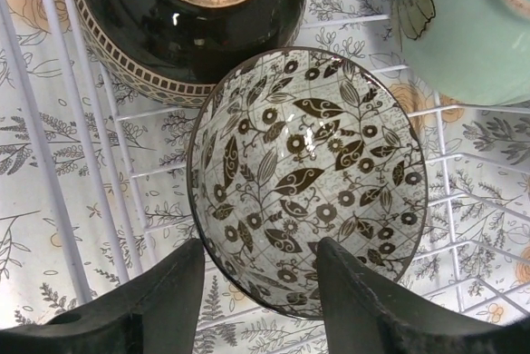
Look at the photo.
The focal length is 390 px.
Do we move right or left to line up with the mint green bowl located at column 499, row 34?
Right.

How far past the fingertips, in the pointing direction, is the mint green bowl located at column 499, row 34, in inches?
3.5 inches.

